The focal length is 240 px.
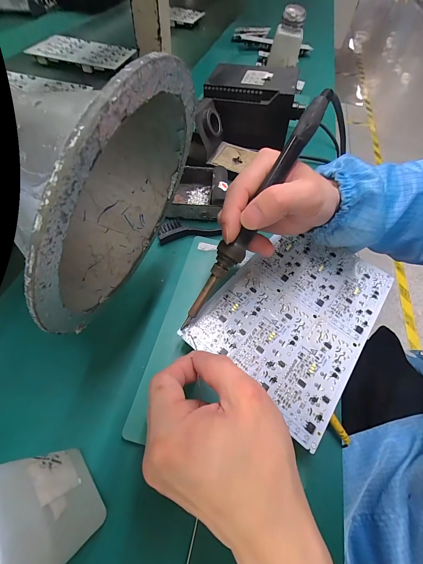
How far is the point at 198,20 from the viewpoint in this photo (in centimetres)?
78.3

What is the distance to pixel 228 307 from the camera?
231mm

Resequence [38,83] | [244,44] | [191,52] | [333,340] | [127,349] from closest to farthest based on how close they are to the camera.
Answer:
[333,340] < [127,349] < [38,83] < [244,44] < [191,52]

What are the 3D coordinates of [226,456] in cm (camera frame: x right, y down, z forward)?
(0.7, 8.7, 12.1)

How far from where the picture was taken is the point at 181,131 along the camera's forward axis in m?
0.182

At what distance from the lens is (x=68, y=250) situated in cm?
19.9

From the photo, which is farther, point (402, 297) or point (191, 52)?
point (402, 297)

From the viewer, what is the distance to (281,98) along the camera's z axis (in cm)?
35.3

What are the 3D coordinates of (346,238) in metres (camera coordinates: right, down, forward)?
(0.128, -0.042, 0.232)

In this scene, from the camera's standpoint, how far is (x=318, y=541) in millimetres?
114

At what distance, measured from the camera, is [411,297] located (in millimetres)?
1132

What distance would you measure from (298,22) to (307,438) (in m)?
0.616

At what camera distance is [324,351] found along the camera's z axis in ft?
0.718

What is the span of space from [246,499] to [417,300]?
136.9 cm

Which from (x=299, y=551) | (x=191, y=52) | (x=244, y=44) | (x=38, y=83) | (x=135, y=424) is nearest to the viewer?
(x=299, y=551)

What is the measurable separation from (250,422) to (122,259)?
0.176 m

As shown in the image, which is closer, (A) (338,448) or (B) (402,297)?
(A) (338,448)

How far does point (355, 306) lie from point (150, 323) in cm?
21.4

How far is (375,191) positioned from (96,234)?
238mm

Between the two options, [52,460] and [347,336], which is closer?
[52,460]

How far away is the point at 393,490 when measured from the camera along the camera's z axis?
0.927ft

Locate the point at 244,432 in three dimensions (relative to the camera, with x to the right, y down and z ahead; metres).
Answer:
(0.017, 0.079, 0.128)

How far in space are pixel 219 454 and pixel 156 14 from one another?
0.491 meters
